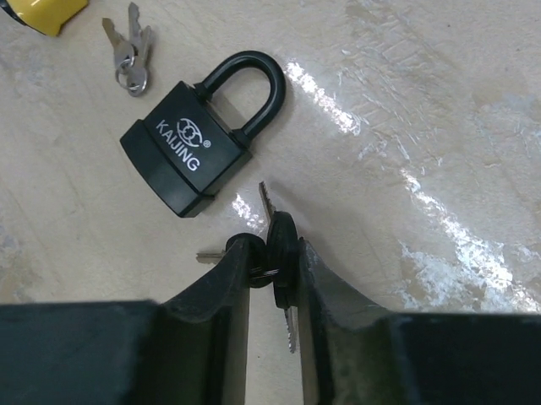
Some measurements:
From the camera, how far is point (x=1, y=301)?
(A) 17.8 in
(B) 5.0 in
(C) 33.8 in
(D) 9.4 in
D
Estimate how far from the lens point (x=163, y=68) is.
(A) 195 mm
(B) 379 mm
A
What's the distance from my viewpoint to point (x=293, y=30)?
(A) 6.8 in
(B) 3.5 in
A
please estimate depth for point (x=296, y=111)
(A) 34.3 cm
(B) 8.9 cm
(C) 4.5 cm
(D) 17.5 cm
D
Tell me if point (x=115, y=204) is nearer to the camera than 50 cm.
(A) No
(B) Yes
B
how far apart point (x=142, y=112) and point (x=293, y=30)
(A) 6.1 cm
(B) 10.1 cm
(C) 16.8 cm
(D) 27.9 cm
B
